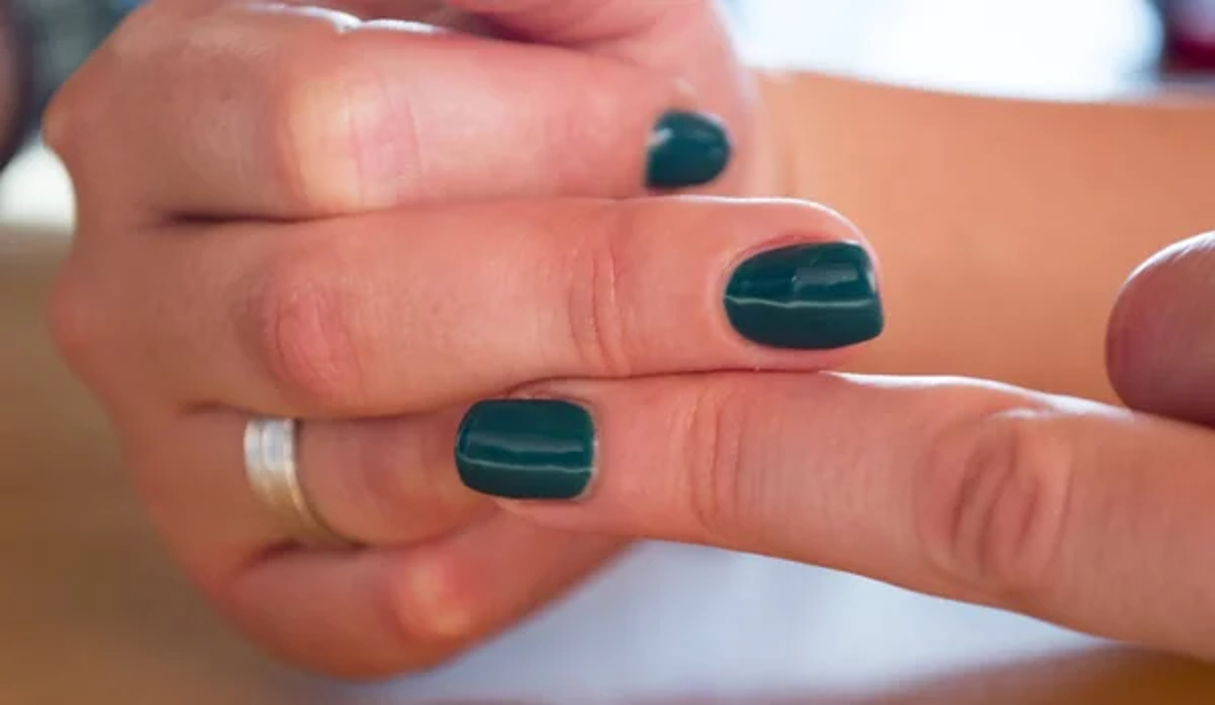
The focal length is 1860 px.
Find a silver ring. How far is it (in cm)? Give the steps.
Location: (284, 483)
Edge pixels: (252, 420), (318, 547)
Apparent size = sqrt((318 - 252)**2 + (547 - 420)**2) = 143 px
Actual size ~ 1.4 cm
Distance = focal length * actual size / apparent size = 1860 * 1.4 / 143 = 18.2 cm
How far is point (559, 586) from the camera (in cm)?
18.7
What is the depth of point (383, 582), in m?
0.182
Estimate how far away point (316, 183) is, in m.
0.168
